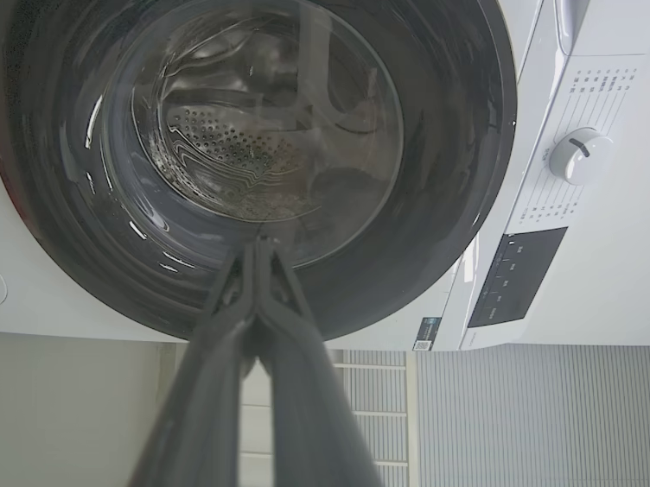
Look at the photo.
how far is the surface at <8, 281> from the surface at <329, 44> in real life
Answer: 50.0 cm
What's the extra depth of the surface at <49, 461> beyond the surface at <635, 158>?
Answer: 35.4 cm
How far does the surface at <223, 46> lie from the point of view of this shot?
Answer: 41.8 cm
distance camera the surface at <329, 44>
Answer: 40.4 cm
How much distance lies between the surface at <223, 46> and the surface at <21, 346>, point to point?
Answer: 72.7 cm
